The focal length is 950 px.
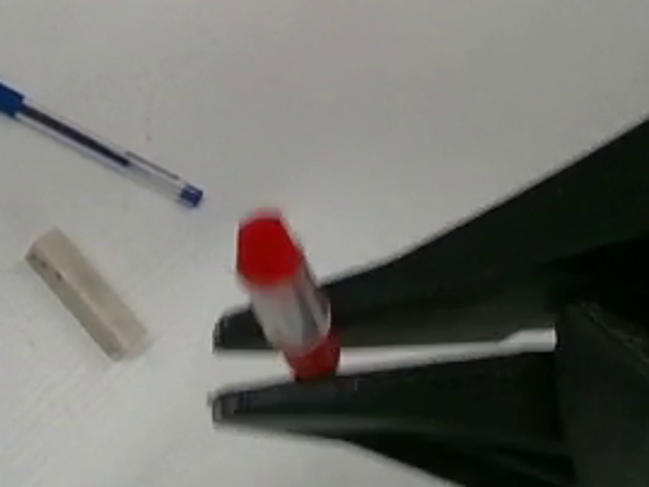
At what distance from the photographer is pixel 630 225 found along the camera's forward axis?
0.470ft

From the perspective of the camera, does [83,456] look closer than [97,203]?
Yes

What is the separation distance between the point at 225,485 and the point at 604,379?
268 millimetres

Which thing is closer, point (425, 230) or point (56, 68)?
point (56, 68)

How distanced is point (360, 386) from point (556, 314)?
0.116 ft

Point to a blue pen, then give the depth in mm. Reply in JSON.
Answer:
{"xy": [25, 107], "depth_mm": 383}

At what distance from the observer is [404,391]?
0.157 meters

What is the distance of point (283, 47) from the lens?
46.1cm

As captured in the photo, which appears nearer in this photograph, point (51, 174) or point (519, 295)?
point (519, 295)

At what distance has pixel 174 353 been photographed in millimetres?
382

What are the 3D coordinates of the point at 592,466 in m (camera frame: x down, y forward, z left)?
(0.031, 0.133, -0.037)

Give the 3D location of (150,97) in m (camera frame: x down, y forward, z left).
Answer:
(-0.065, 0.416, 0.077)

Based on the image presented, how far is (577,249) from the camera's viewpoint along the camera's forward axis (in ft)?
0.487

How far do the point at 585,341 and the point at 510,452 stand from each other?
0.091ft

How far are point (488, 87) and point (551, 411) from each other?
0.389 m

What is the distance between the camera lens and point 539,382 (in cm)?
14.9

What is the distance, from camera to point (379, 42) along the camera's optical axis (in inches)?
19.34

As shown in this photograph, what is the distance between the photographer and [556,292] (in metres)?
0.157
